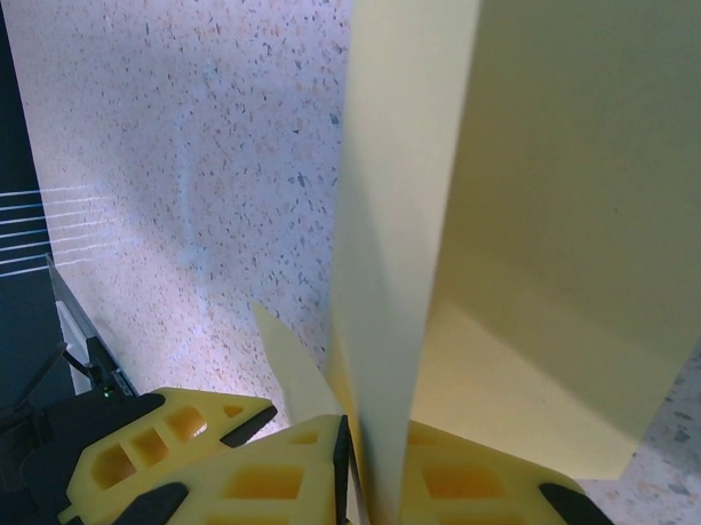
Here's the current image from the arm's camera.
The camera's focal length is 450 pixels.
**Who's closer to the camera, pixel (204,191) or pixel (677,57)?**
pixel (677,57)

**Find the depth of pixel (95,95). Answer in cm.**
30.5

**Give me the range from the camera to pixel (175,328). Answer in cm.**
28.8

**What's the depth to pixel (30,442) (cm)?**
36.8

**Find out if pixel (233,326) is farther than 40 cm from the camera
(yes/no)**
no

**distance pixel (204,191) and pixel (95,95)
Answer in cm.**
16.0

